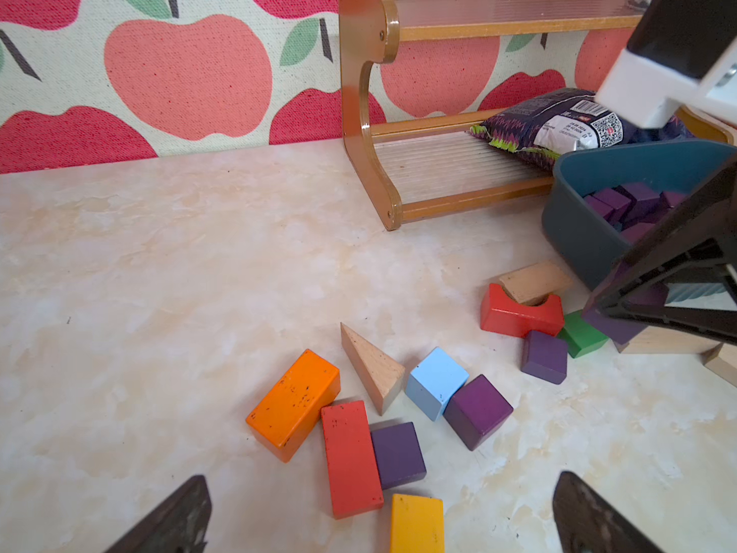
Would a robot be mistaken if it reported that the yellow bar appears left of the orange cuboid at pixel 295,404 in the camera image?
yes
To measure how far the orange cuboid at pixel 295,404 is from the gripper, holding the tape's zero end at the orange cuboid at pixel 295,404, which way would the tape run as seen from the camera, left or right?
right
